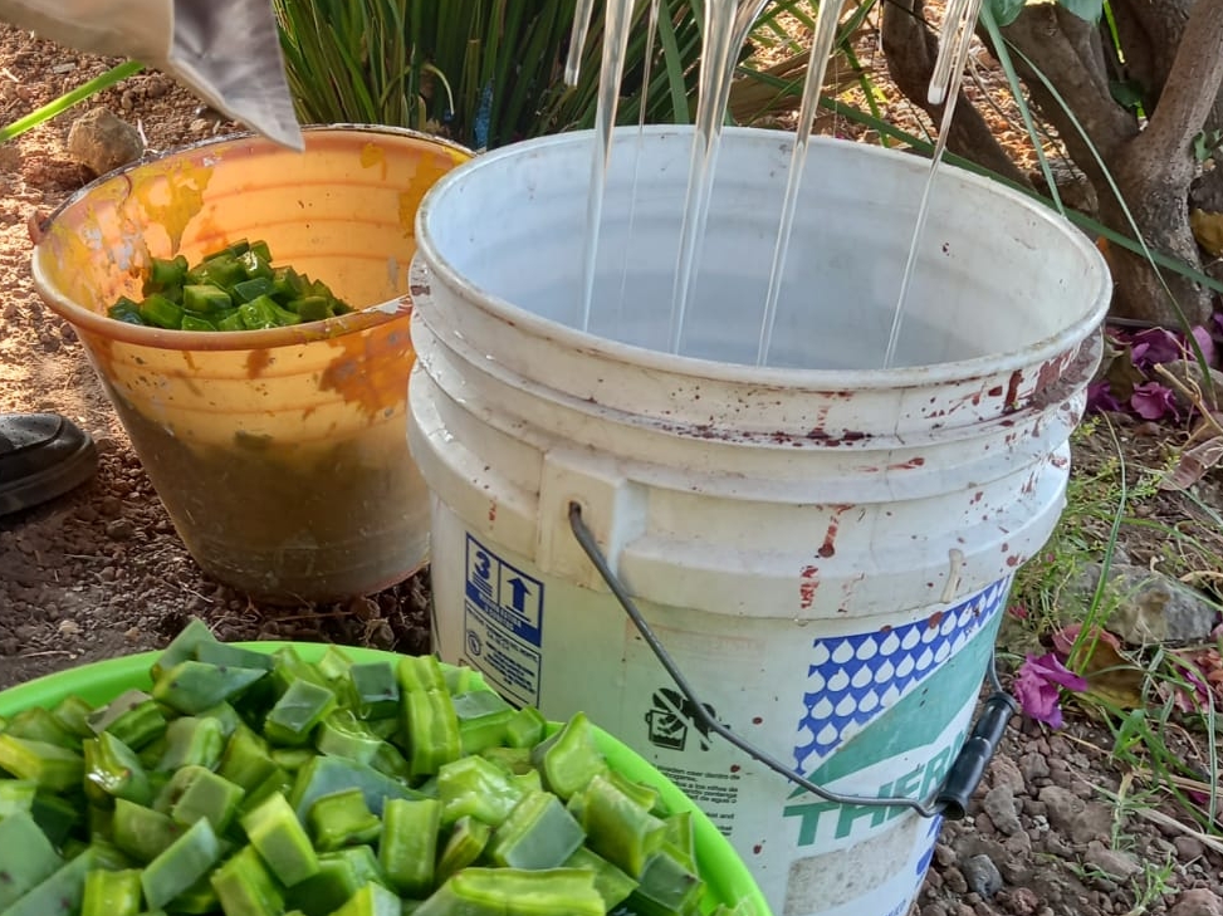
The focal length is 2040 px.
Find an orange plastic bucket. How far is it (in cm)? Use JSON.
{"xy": [273, 393], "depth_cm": 113.8}
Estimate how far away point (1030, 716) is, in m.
1.183
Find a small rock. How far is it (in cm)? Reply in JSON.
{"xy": [1146, 605], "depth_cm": 124.4}
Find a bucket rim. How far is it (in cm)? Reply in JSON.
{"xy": [771, 371], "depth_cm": 86.4}
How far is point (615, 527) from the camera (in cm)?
90.5
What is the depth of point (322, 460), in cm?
118.2
